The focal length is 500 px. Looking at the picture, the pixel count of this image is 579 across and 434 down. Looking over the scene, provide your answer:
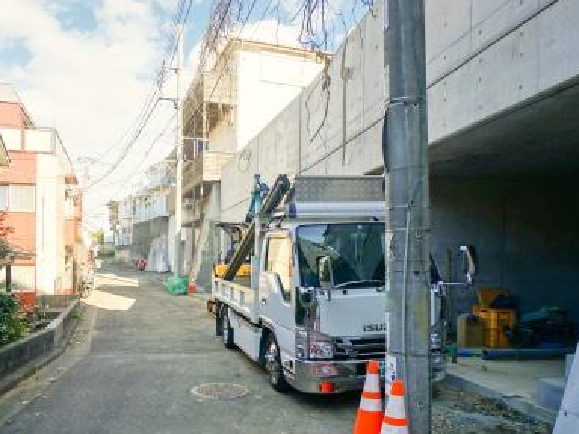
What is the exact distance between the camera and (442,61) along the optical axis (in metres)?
7.93

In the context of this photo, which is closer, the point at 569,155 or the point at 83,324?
the point at 569,155

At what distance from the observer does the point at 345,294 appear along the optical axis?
20.1 feet

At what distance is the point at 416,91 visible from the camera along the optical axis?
4522mm

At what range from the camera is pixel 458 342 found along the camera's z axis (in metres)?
9.87

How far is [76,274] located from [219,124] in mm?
11232

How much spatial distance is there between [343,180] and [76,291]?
71.0 feet

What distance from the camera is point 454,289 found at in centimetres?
1053

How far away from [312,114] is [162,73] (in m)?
6.19

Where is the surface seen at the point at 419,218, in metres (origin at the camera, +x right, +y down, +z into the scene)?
(1.11, 0.02, 4.49)

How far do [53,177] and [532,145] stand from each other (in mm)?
19302

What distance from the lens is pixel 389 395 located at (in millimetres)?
4272

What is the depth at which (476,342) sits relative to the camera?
32.1ft

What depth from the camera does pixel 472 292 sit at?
35.1ft

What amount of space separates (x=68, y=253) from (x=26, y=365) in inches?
852

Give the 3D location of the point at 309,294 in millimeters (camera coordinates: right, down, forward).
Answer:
(222, 920, 6024)

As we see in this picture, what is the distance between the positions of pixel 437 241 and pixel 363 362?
16.8 ft

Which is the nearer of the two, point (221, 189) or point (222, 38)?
point (222, 38)

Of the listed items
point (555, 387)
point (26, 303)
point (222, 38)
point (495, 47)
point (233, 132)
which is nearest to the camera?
point (222, 38)

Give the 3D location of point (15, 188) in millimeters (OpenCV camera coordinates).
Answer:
(-11619, -1227, 20426)

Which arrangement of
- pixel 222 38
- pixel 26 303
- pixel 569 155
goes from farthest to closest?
pixel 26 303
pixel 569 155
pixel 222 38

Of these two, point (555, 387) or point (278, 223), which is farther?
point (278, 223)

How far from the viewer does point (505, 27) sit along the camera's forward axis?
21.7ft
